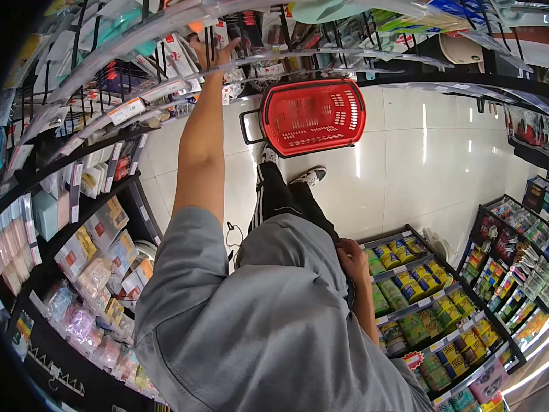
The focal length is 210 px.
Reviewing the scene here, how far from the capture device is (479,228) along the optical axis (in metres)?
1.525

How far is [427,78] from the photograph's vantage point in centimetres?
46.8

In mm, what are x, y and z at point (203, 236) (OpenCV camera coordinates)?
(-73, 30, 205)

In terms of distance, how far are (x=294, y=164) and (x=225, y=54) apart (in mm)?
984

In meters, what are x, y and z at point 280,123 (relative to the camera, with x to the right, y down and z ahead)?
(0.023, -0.463, 1.130)

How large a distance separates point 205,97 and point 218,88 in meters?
0.043

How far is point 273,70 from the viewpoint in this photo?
827 millimetres

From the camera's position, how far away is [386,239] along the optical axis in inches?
57.92

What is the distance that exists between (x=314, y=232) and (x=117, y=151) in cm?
91.2

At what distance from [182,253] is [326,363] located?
169 millimetres

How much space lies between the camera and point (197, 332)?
0.128 m

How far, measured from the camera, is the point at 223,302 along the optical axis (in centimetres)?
16.3

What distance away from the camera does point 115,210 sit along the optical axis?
3.122 ft

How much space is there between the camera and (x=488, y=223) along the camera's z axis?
1.311m

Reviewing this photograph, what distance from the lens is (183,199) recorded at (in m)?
0.246

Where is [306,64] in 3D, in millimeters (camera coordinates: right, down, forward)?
(136, -706, 869)
